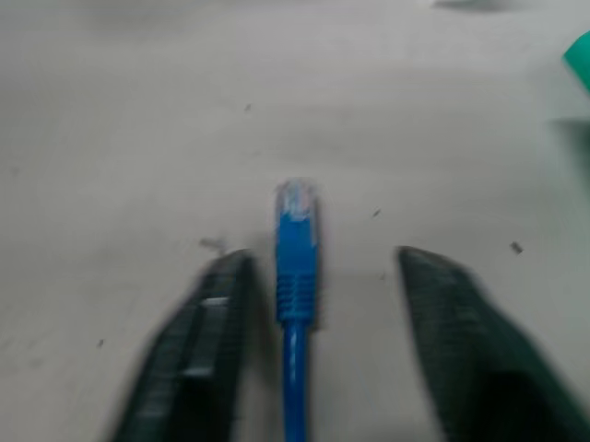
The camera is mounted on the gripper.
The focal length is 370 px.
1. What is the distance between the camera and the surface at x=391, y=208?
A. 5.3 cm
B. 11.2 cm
B
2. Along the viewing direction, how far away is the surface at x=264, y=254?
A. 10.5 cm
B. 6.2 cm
A
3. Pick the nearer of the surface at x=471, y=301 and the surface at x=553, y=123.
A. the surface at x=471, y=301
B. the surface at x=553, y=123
A
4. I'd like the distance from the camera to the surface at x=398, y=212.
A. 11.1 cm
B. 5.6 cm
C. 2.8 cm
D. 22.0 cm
A
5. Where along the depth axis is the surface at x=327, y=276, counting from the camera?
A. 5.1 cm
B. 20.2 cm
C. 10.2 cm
C
